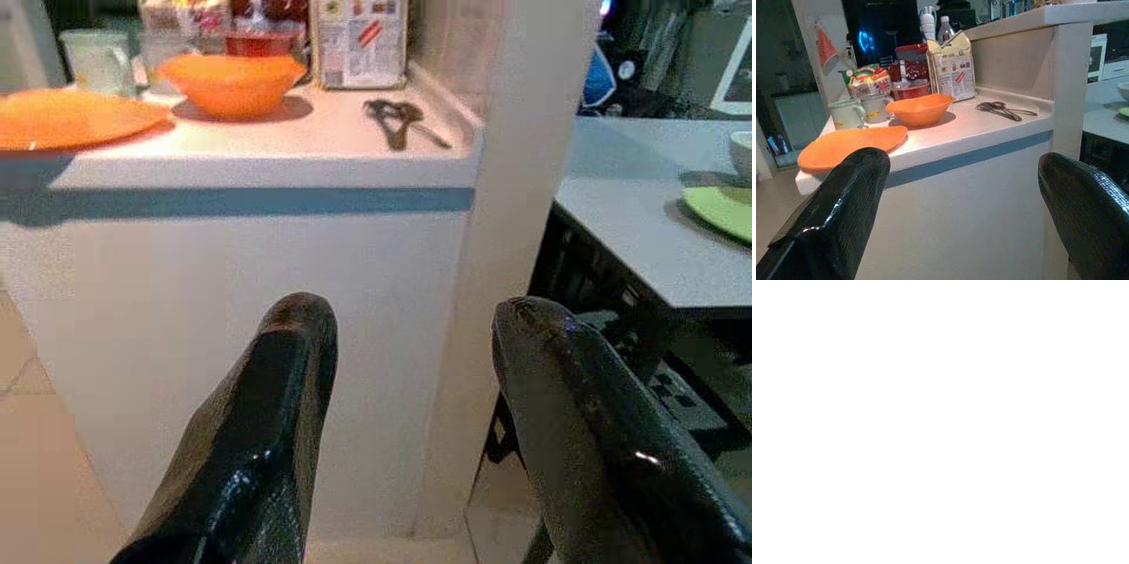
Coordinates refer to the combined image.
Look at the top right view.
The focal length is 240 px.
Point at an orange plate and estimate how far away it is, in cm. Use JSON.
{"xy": [852, 146], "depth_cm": 52.3}
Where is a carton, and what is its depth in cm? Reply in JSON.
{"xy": [954, 67], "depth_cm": 80.7}
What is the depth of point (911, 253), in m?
0.570
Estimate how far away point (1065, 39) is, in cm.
52.2
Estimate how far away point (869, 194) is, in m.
0.082
